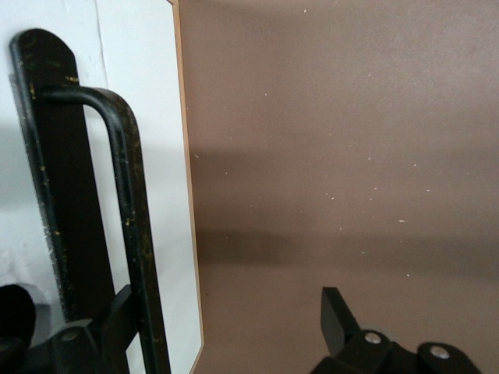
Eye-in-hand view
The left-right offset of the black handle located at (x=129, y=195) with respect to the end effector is 1.5 inches left.
